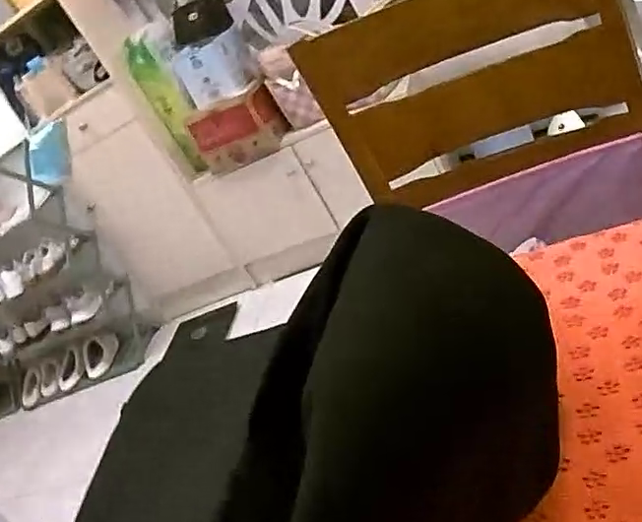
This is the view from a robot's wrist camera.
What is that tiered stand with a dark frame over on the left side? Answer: It's a rack holding several rows of shoes.
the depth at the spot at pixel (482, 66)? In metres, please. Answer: 0.93 metres
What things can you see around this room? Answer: I can see a shoe rack, pale cabinets, boxes and bags, a slatted brown wooden panel, orange printed fabric, purple fabric, and a large black shape in front.
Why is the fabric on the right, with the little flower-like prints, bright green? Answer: It isn't green; that fabric is orange with darker reddish prints.
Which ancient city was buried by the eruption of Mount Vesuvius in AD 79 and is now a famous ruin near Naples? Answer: Pompeii
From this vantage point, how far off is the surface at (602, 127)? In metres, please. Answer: 0.87 metres
